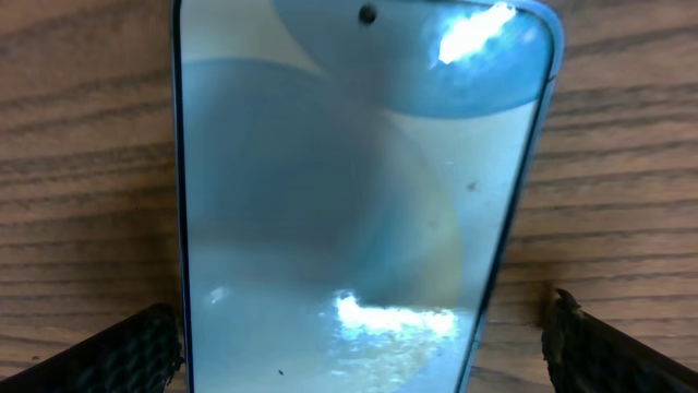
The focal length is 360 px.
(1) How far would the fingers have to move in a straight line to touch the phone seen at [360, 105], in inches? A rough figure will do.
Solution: about 2 inches
